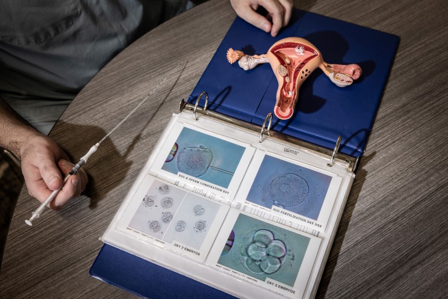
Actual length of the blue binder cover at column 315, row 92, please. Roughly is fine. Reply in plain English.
The real-world length of the blue binder cover at column 315, row 92 comes to approximately 29 cm.

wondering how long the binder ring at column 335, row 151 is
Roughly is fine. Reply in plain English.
A ruler laid along the binder ring at column 335, row 151 would read about 5 cm.

